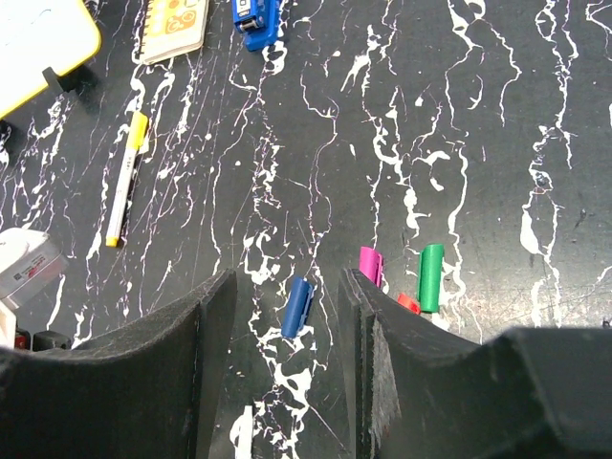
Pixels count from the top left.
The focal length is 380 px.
longest extent of the short blue plastic cap near (296, 305) ... 0.041 meters
more distant: the yellow cap near (139, 128) or the magenta cap near (370, 263) ... The yellow cap
the short blue plastic cap near (296, 305) - width ... 0.016 meters
the green cap near (432, 277) ↔ the yellow cap near (139, 128) distance ... 0.318 meters
